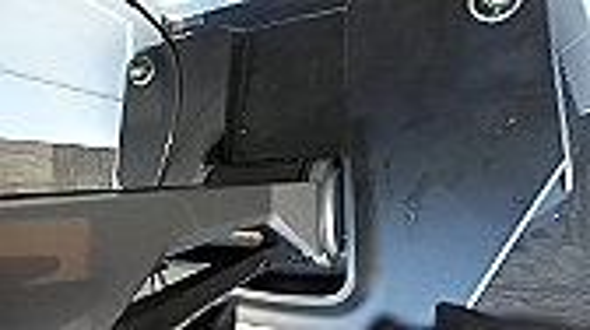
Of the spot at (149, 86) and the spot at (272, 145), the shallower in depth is the spot at (272, 145).
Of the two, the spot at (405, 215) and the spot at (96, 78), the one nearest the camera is the spot at (405, 215).
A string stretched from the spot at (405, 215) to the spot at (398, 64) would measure 8 in.
